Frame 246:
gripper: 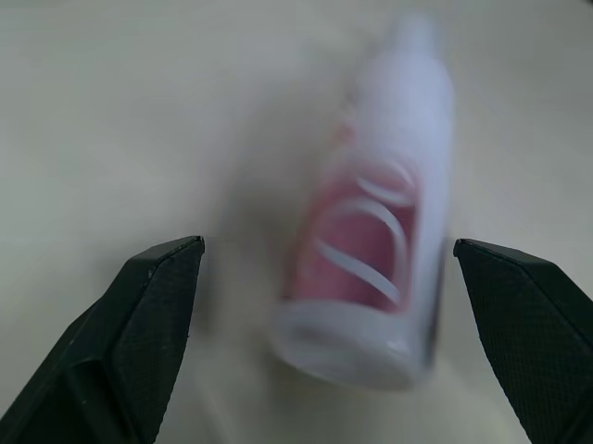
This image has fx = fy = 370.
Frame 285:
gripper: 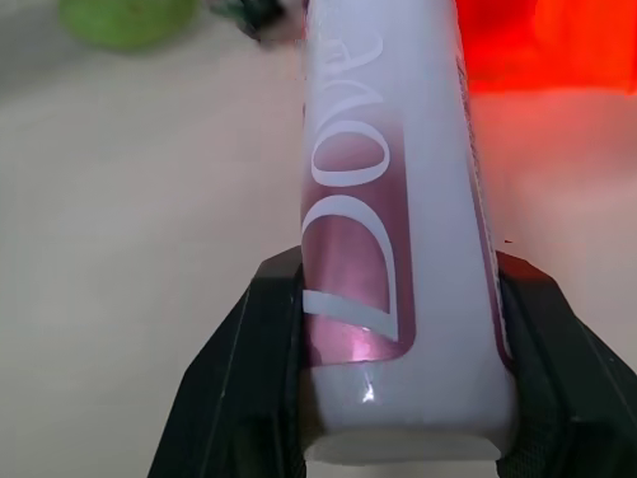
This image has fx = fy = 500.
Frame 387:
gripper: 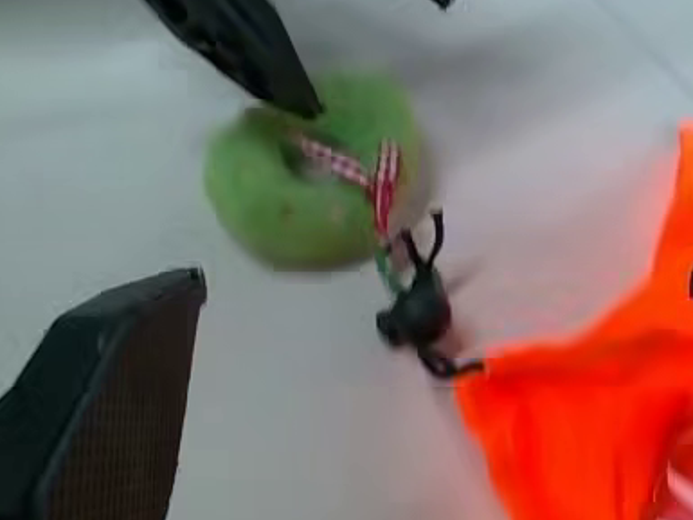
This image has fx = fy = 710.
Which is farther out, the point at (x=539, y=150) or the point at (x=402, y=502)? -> The point at (x=539, y=150).
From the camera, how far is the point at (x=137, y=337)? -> About 0.076 m.
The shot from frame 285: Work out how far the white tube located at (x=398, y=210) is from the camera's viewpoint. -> About 0.074 m.
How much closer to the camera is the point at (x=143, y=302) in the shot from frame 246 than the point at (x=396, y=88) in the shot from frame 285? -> 0.025 m.
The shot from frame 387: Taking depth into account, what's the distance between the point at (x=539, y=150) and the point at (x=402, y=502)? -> About 0.145 m.
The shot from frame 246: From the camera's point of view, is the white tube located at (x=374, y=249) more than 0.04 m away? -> Yes.
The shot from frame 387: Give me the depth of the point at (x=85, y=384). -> About 0.066 m.
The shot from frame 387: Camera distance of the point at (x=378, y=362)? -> About 0.198 m.
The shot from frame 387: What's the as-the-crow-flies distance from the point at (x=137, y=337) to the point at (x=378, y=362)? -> About 0.128 m.
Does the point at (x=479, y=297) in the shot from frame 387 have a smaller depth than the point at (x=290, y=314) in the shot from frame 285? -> No.
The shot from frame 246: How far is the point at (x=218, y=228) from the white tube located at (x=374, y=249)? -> About 0.055 m.
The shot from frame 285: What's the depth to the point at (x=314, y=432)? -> About 0.067 m.
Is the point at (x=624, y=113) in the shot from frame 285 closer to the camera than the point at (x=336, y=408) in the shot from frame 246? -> No.
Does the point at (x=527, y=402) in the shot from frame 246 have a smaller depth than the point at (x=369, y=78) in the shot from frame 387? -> Yes.
